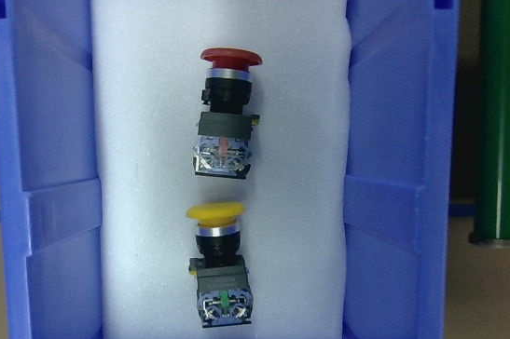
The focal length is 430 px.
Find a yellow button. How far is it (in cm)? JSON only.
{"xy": [211, 214], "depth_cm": 27.2}
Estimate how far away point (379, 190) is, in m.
0.236
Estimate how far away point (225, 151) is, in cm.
26.7
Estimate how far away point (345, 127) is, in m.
0.293
